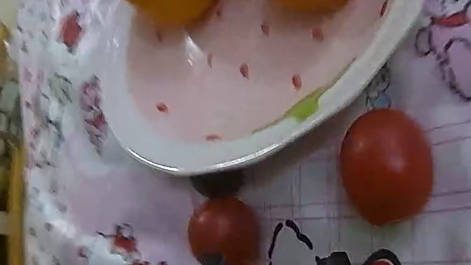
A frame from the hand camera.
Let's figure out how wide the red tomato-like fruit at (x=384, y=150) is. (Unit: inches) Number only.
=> 1.2
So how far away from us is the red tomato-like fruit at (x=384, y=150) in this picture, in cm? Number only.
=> 10.6
